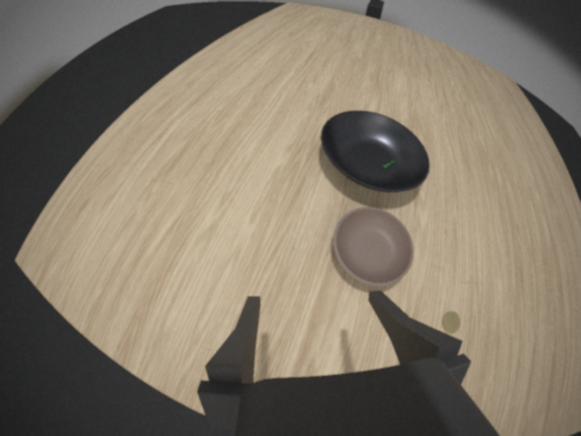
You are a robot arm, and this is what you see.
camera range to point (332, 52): 0.506 m
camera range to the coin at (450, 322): 0.214 m
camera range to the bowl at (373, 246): 0.253 m
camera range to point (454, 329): 0.210 m
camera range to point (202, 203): 0.275 m
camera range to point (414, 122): 0.379 m
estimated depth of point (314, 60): 0.472 m
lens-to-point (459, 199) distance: 0.299 m
